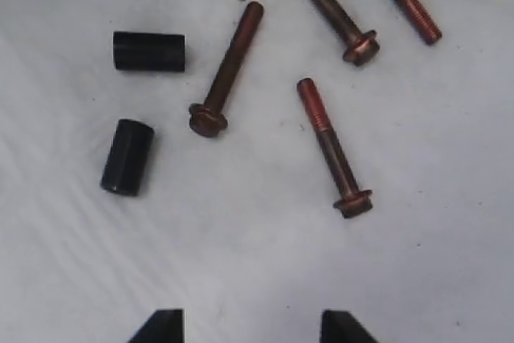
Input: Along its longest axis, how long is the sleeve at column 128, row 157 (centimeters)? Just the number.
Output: 3.5
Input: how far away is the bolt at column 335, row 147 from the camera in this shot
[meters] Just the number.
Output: 0.261
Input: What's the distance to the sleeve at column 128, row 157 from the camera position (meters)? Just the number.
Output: 0.238
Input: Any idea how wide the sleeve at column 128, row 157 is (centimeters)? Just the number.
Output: 1.8
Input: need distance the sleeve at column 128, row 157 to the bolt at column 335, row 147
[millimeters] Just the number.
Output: 101
